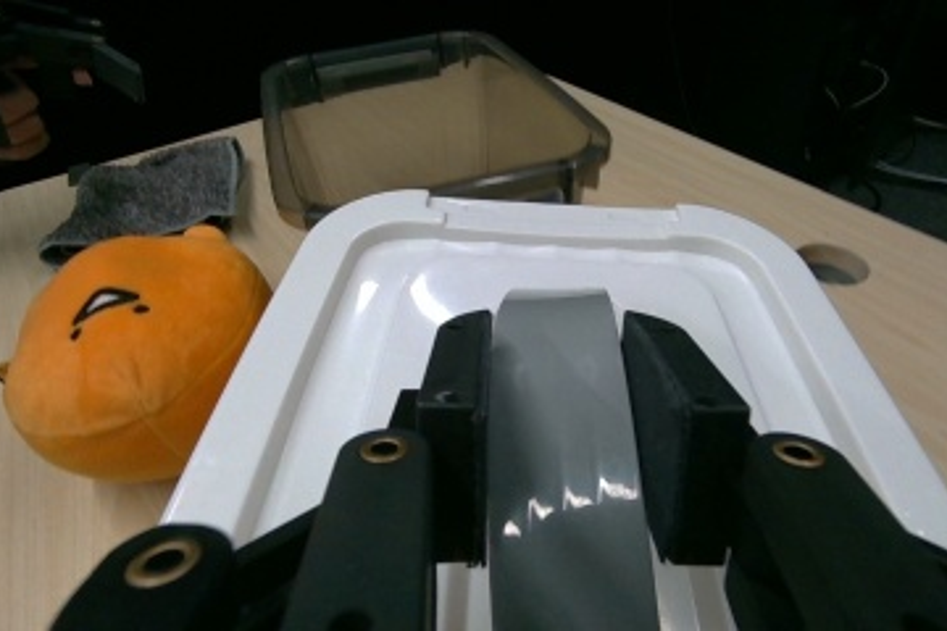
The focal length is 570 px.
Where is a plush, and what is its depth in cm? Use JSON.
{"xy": [145, 311], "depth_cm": 24.7}
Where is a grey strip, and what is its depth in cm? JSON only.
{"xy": [572, 574], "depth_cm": 7.2}
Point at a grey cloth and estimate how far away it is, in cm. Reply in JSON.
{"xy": [156, 195], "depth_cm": 46.9}
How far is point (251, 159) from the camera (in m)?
0.58
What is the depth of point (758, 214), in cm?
45.0
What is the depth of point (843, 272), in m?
0.39
